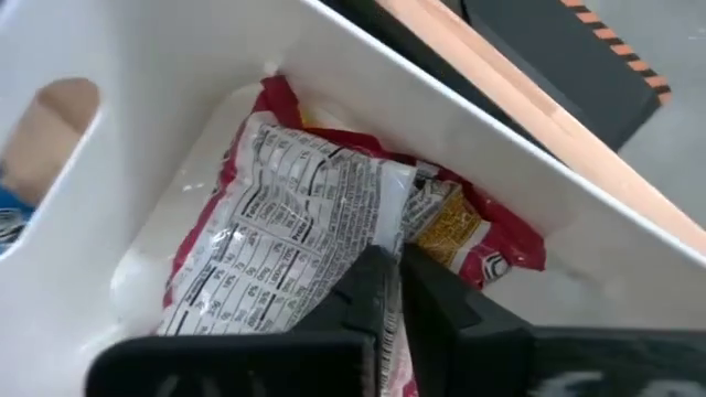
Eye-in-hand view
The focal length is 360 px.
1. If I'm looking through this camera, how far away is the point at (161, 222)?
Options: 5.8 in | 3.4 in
5.8 in
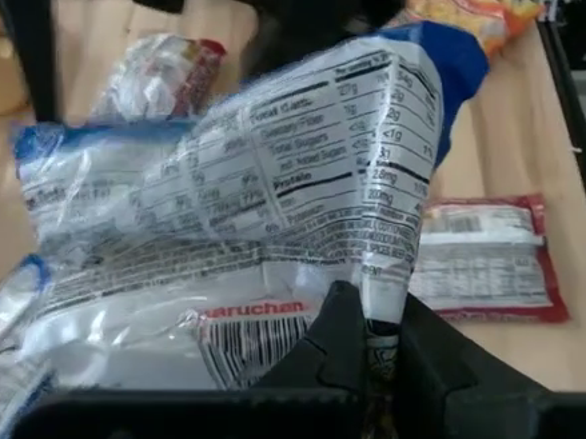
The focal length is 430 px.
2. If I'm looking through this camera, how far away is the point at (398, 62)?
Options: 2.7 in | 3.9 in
3.9 in
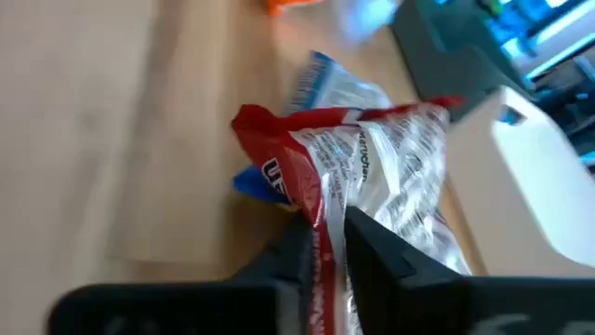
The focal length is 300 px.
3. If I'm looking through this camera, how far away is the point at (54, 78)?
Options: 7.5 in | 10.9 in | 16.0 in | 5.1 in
5.1 in
